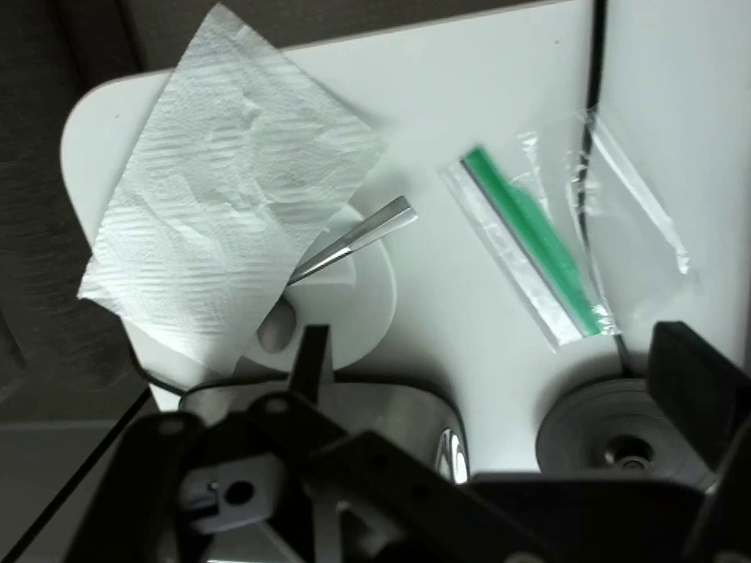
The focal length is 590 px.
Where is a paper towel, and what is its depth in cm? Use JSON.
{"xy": [256, 156], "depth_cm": 42.5}
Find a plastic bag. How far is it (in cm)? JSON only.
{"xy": [595, 283], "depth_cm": 43.1}
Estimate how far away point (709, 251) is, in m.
0.407
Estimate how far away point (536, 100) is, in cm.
38.2
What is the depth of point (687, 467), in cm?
46.9
